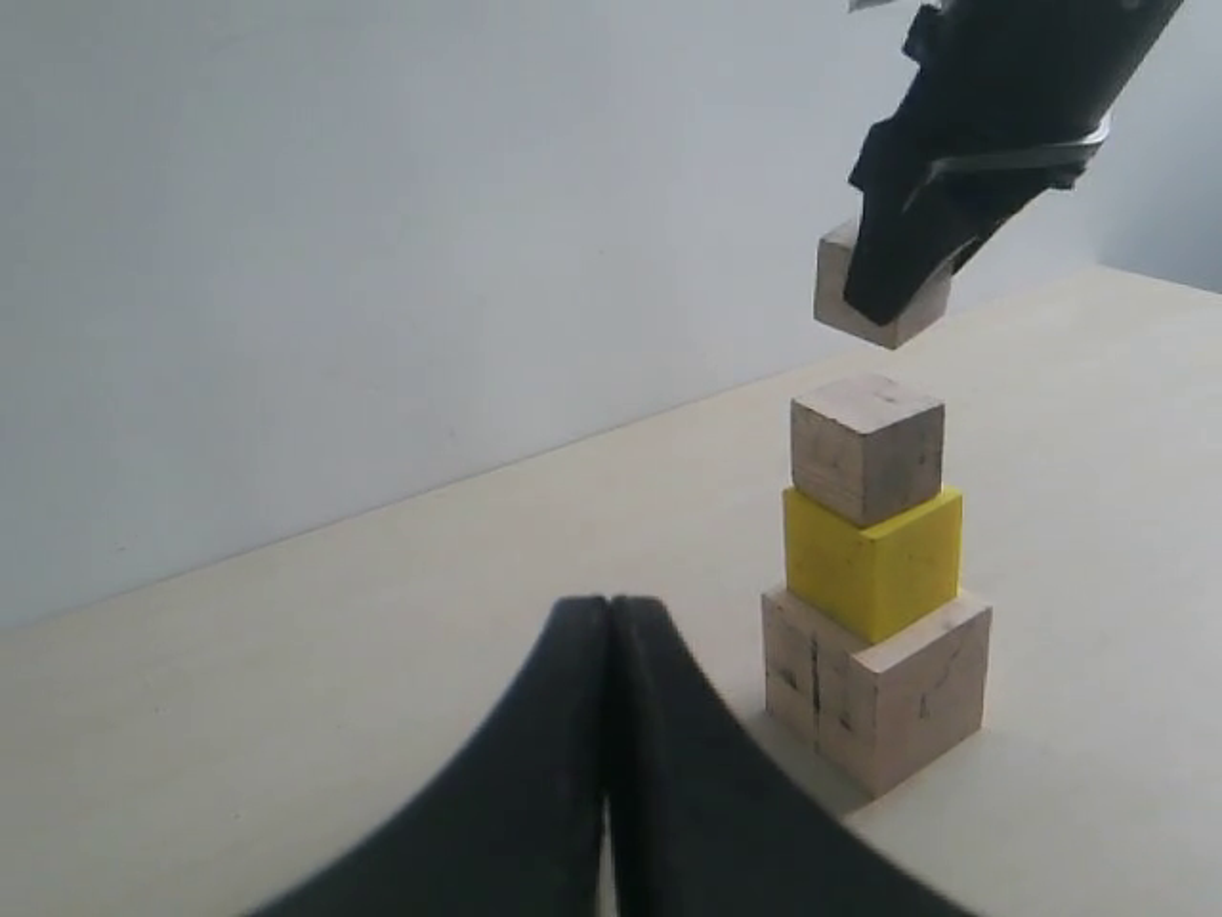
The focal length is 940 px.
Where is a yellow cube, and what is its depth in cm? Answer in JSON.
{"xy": [875, 577], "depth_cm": 43.1}
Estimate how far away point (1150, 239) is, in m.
1.118
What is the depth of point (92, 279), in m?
0.608
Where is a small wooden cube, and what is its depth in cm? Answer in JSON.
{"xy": [867, 434], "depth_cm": 40.7}
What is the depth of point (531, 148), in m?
0.715
